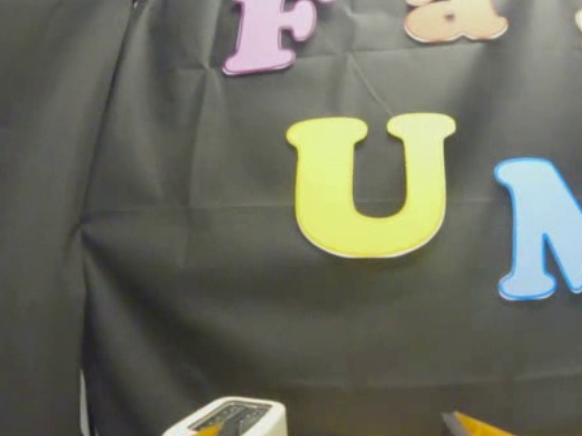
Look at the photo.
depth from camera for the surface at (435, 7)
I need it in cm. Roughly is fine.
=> Depth: 93 cm.
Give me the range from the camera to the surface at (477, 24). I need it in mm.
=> Maybe 882 mm.
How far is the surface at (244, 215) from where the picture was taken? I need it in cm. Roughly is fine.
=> It's roughly 91 cm from the lens.
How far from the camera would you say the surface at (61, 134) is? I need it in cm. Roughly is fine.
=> It's 90 cm away.
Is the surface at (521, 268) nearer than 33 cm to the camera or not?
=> no
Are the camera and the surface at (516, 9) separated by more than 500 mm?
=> yes
